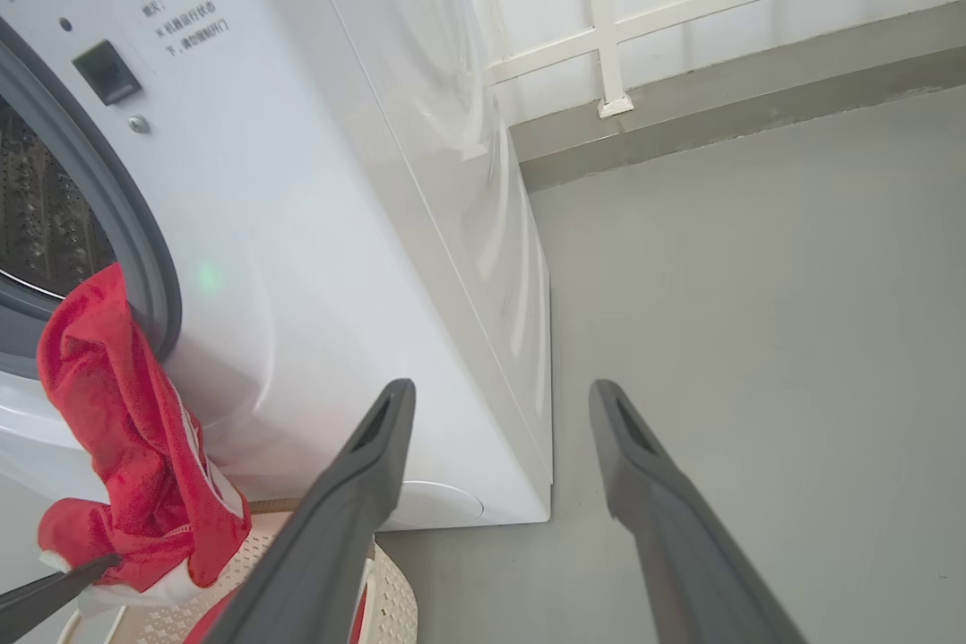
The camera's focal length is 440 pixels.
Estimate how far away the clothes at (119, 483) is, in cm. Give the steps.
Physical size ≈ 20.2 cm
Edges: (41, 337), (182, 599)
Apparent size = sqrt((182 - 41)^2 + (599 - 337)^2) = 298 px
Depth = focal length * physical size / apparent size = 440 * 20.2 / 298 = 29.8 cm
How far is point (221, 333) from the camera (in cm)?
29.5
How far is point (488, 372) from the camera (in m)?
0.318
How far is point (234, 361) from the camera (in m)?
0.314
